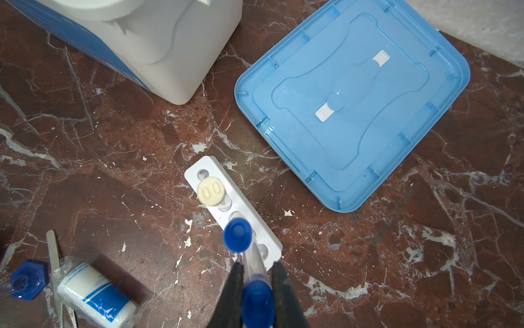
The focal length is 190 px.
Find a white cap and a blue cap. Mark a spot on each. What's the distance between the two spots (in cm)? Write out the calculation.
White cap: pixel (210, 190), depth ≈ 10.2 cm
Blue cap: pixel (237, 231), depth ≈ 9.9 cm
Offset in the image plane ≈ 2.5 cm
Depth offset = 10.2 − 9.9 = 0.3 cm
Straight-line distance = √(offset in the image plane² + depth offset²) = √(2.5² + 0.3²) = 2.5 cm
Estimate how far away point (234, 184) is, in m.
0.235
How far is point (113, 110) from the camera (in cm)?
27.5
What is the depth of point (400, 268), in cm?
26.0
